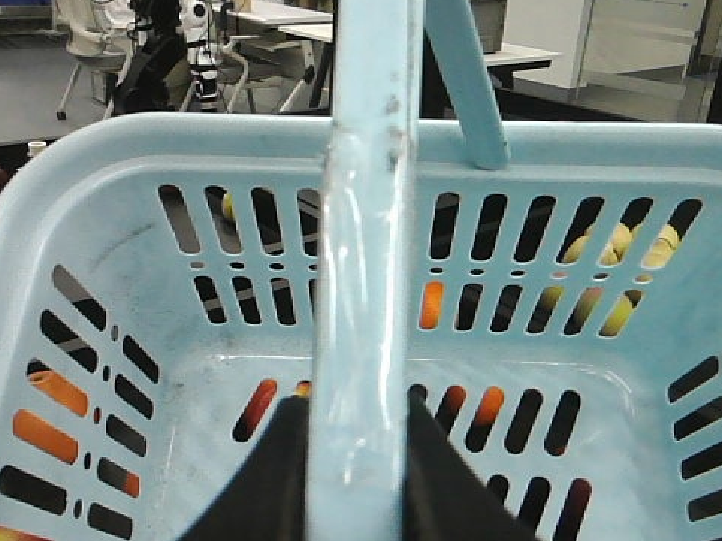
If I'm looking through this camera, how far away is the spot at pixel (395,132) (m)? Maybe 0.112 m.
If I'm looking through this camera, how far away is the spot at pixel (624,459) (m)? Maybe 0.324 m.
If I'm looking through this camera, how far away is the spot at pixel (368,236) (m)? Maybe 0.109 m.
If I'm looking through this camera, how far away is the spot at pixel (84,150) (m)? Maybe 0.237 m.
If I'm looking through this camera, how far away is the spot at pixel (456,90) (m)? Maybe 0.200 m.
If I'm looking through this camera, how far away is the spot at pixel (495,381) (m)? Maybe 0.342 m.
